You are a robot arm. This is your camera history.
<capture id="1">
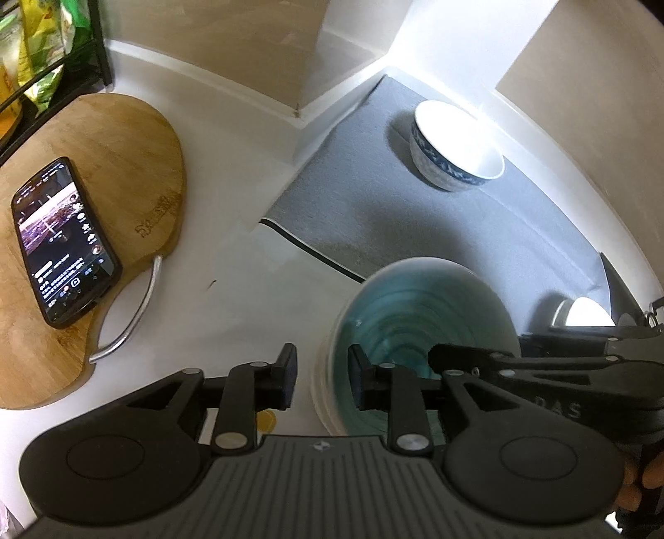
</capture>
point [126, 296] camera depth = 19.4 cm.
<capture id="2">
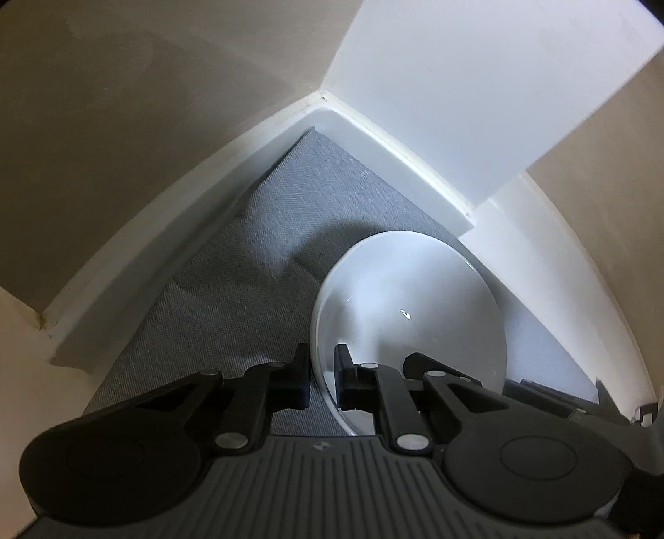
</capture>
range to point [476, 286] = 17.1 cm.
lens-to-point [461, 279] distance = 17.2 cm.
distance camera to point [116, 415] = 6.2 cm.
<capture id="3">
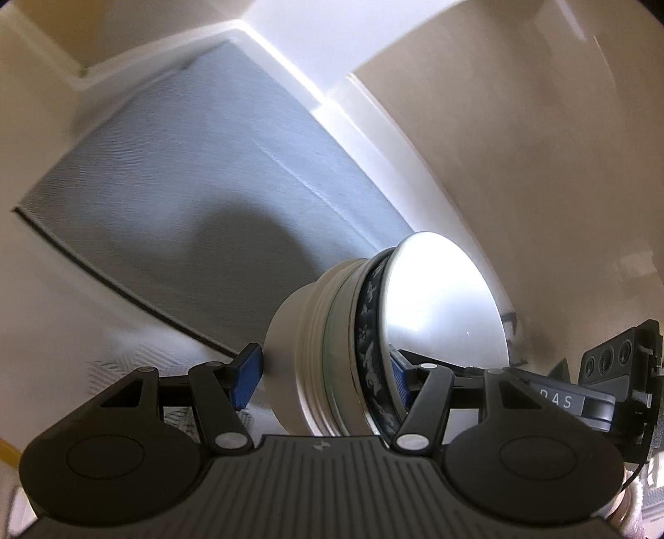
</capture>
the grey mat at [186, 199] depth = 17.7 cm.
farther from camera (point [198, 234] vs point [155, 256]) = Point [198, 234].
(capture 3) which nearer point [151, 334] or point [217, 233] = Point [151, 334].
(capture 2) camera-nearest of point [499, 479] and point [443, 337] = Point [499, 479].
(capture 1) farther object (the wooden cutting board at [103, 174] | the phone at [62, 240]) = The wooden cutting board.
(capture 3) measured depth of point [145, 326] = 14.4 cm.
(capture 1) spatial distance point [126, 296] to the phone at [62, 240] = 8.3 cm.
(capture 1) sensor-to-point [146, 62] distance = 23.9 cm.
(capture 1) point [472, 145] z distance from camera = 31.8 cm.
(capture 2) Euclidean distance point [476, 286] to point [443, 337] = 3.7 cm.
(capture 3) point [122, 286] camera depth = 13.8 cm.
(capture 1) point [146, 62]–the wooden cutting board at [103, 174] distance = 15.0 cm.
